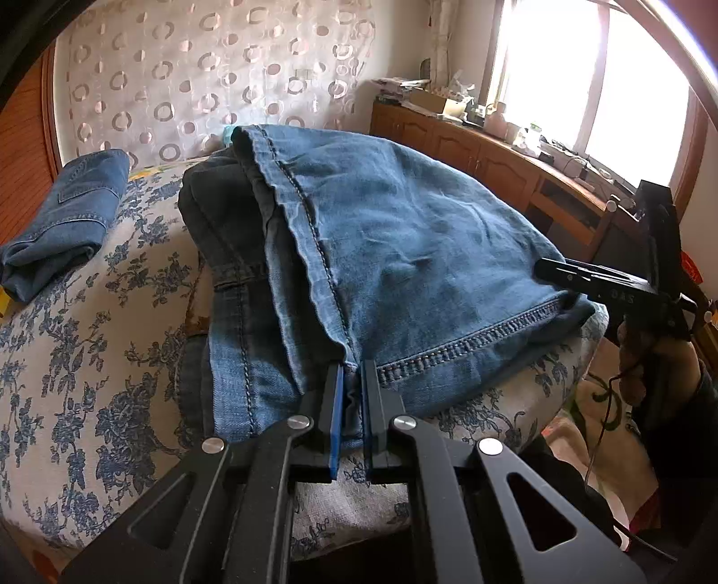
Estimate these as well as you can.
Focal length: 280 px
**what depth is the wooden cabinet at pixel <493, 157> at
A: 63.6cm
B: 210.6cm
C: 35.0cm
D: 115.7cm**
D: 115.7cm

**How distant is point <169, 123> from the wooden cabinet at pixel <493, 157>?
A: 105.1cm
B: 196.1cm**
B: 196.1cm

**Checking: how far is point <398, 291> from point <327, 425>?
A: 2.1cm
B: 7.7cm
C: 1.1cm
D: 4.1cm**
B: 7.7cm

**Depth estimate for point <373, 444>, please.
A: 19.9cm
B: 7.1cm
C: 11.9cm**
B: 7.1cm

**depth of point <447, 213> relative to point <377, 454>, how much more
A: 7.5cm
B: 11.2cm**
B: 11.2cm

**From the camera, how far is point <522, 157>?
A: 155.2cm
B: 101.8cm
C: 43.8cm
D: 66.8cm**
B: 101.8cm

**Need depth of point <398, 291> from the camera.
A: 9.3cm
B: 27.6cm
C: 19.2cm
D: 13.3cm**
D: 13.3cm

